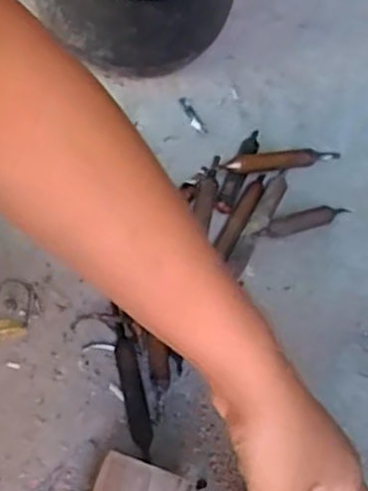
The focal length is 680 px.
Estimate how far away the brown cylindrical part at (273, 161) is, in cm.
69.2
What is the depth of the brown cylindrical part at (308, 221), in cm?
67.8
